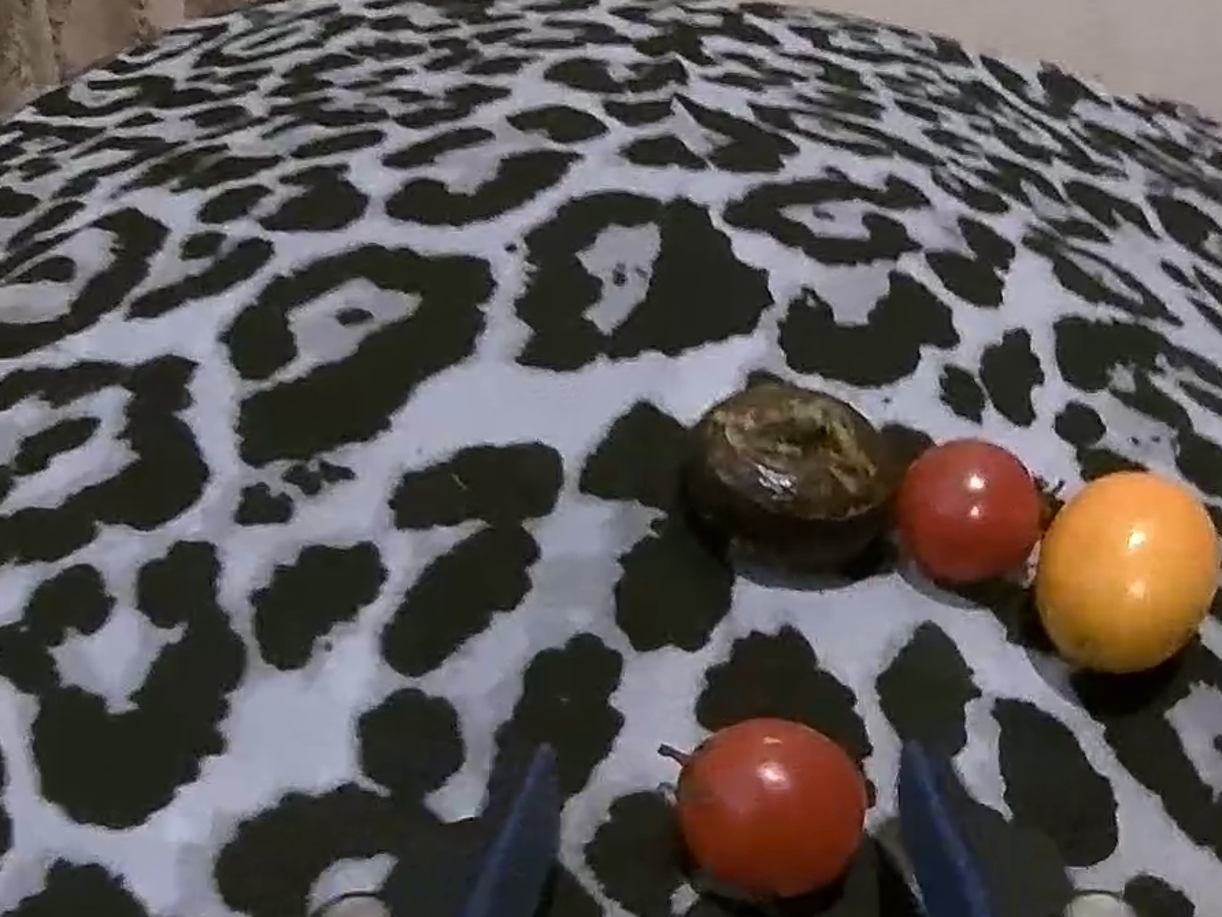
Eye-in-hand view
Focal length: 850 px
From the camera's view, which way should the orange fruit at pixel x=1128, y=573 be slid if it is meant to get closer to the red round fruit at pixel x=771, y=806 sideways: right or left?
Left
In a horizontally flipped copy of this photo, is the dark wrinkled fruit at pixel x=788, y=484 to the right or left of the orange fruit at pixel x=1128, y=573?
Right
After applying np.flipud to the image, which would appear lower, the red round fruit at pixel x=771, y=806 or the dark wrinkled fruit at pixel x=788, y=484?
The dark wrinkled fruit
